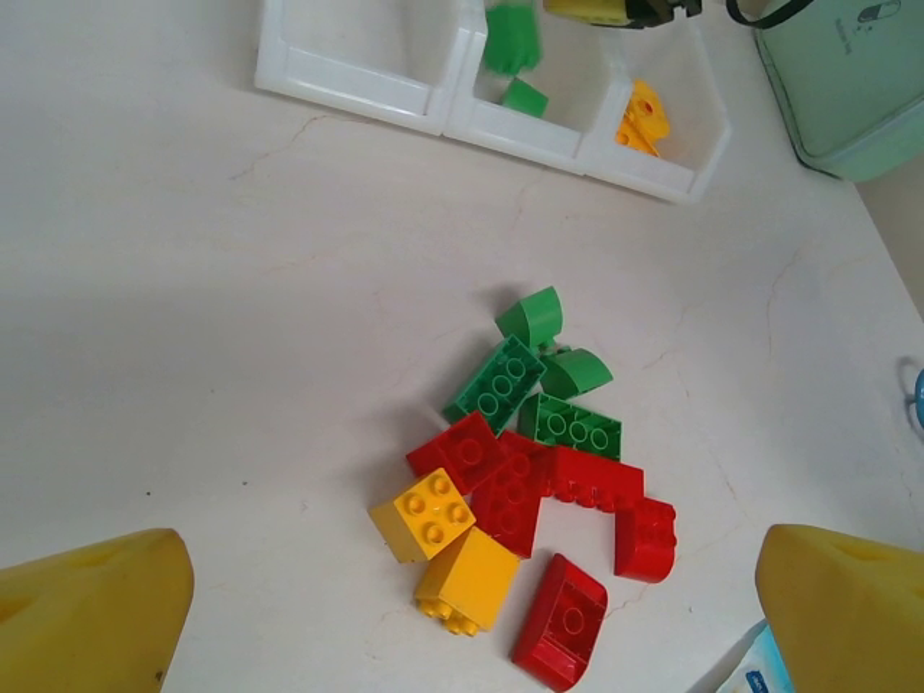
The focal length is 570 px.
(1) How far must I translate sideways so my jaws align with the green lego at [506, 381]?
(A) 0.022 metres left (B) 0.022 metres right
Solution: B
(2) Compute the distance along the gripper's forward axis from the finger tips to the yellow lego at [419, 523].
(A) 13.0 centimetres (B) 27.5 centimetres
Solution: A
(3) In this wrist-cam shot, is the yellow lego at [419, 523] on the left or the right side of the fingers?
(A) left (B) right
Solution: A
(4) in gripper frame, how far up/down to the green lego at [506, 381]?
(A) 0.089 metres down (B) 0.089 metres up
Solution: A
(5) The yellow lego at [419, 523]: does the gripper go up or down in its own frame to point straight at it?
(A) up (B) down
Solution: B
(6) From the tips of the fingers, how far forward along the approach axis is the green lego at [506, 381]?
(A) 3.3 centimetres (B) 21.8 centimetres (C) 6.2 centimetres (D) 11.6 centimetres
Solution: B
